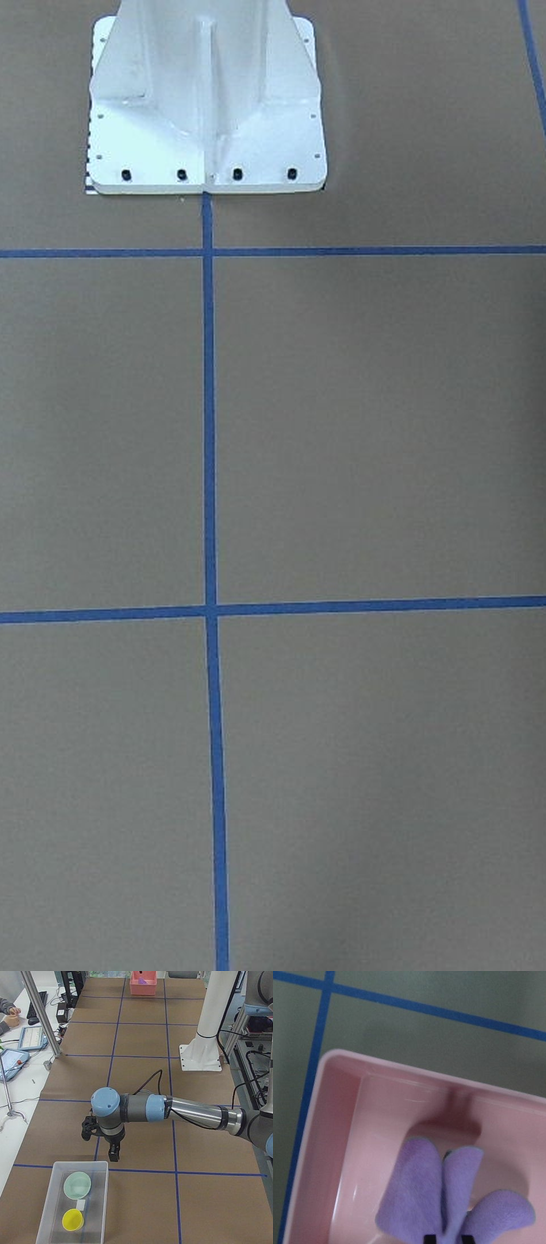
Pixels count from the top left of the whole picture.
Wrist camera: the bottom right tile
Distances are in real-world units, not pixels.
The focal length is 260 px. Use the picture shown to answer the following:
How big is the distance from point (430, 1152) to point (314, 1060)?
17.6cm

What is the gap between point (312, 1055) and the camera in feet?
0.998

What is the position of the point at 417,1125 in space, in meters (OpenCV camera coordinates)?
(0.009, 0.020, 0.301)

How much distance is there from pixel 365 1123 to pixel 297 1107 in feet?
0.268

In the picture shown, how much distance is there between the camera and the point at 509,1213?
219 mm

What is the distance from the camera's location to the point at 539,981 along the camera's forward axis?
0.945ft

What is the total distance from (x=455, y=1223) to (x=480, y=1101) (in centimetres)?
14.1

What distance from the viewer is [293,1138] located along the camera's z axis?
31.2 centimetres

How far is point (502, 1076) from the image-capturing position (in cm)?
29.8

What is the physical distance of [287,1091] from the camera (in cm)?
30.9

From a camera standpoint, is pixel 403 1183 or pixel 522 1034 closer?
pixel 403 1183

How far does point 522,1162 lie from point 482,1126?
0.207 ft

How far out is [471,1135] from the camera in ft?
0.974

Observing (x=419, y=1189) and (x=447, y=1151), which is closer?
(x=419, y=1189)

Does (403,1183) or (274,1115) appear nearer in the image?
(403,1183)

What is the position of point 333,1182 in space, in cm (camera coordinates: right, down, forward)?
(-8.0, 7.9, 28.3)

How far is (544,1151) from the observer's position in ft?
0.957
